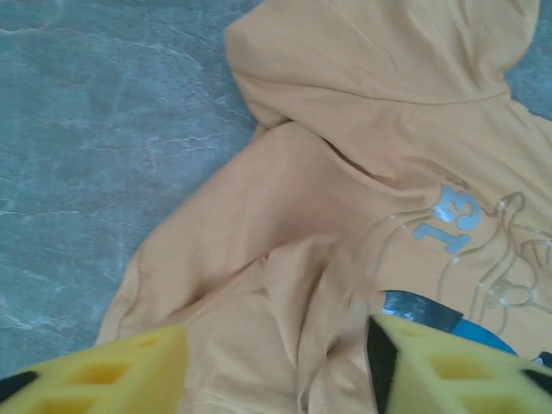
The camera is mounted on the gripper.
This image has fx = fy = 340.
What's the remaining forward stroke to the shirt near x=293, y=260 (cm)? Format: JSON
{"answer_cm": 9.2}

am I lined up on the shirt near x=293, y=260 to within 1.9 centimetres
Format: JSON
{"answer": false}

